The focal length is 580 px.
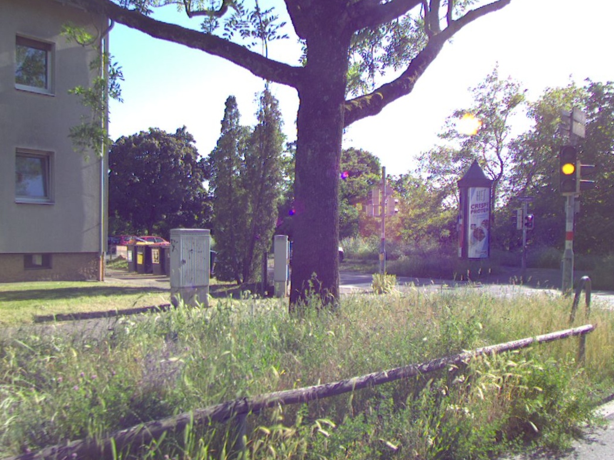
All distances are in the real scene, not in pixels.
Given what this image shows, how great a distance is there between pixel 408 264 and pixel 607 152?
15.0 metres

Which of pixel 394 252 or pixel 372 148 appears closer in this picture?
pixel 394 252

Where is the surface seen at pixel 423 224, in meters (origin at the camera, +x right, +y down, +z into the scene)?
(8.15, -0.36, 43.13)

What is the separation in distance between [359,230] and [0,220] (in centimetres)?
3522

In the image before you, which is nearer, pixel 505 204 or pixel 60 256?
pixel 60 256

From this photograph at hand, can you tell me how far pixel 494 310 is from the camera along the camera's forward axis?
6713mm

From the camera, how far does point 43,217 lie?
1440cm

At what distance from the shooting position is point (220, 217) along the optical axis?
15661 millimetres

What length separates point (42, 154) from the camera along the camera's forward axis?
14.7 metres

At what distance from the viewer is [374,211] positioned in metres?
17.9

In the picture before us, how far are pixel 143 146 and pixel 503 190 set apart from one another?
31932 mm

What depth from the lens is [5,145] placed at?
1365cm

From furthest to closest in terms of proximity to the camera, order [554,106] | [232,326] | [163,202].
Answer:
[163,202], [554,106], [232,326]

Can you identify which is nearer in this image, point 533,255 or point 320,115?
point 320,115

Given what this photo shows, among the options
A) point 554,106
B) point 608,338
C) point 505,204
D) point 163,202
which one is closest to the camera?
point 608,338

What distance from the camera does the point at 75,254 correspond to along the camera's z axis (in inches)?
598

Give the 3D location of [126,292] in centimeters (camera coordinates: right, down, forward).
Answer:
(-386, 127, 1207)

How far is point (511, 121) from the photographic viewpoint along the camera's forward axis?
39352mm

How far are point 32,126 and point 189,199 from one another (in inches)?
1668

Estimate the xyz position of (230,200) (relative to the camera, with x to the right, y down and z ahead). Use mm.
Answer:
(-2099, -783, 15764)

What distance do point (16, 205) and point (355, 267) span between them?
20.7 m

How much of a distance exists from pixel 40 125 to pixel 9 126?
814 millimetres

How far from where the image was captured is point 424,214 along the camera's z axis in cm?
4328
